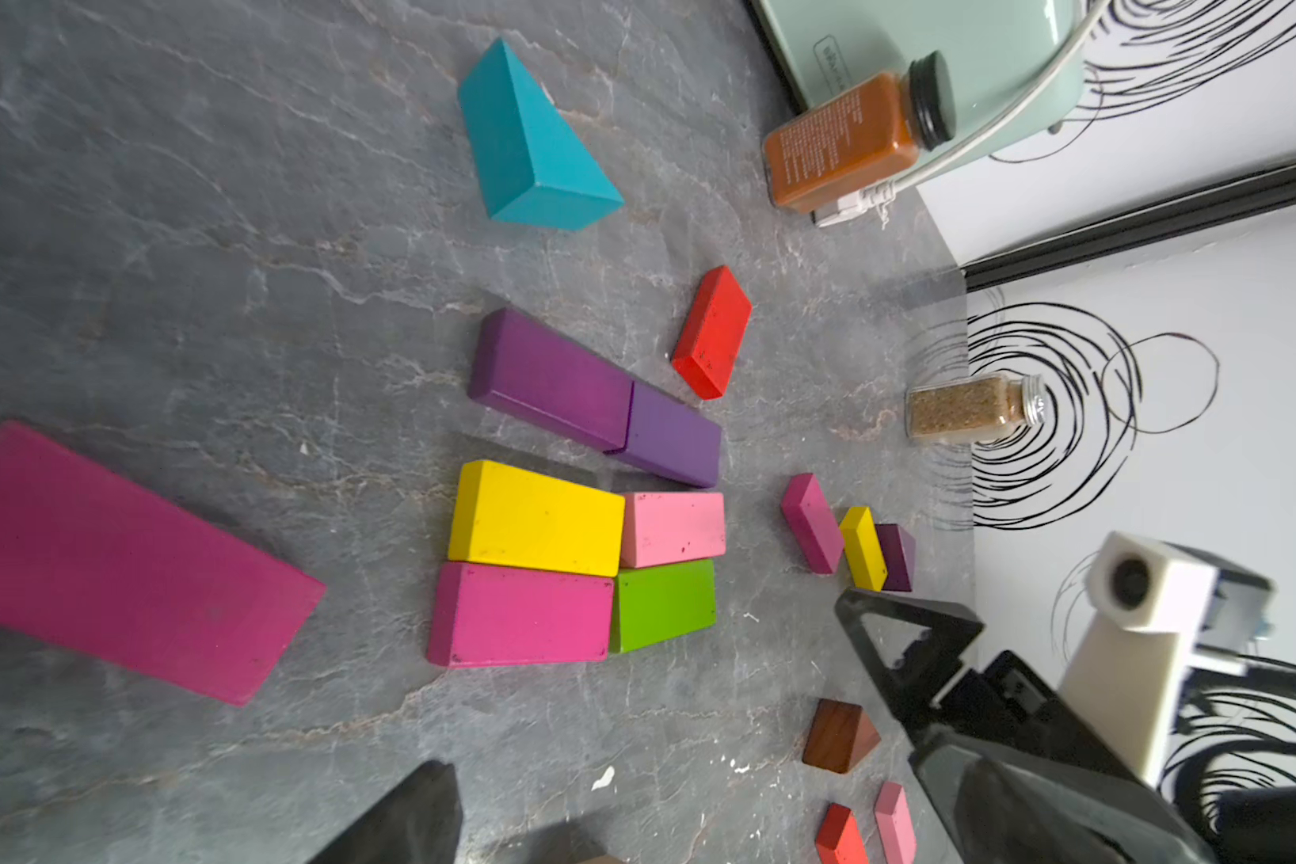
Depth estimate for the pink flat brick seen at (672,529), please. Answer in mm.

231 millimetres

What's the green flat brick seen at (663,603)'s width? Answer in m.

0.029 metres

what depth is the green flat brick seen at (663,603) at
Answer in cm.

22.4 centimetres

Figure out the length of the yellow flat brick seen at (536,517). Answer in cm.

6.1 centimetres

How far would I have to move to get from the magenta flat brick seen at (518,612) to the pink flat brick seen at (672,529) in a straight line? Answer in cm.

7.8 centimetres

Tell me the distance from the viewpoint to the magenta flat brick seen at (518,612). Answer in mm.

171 millimetres

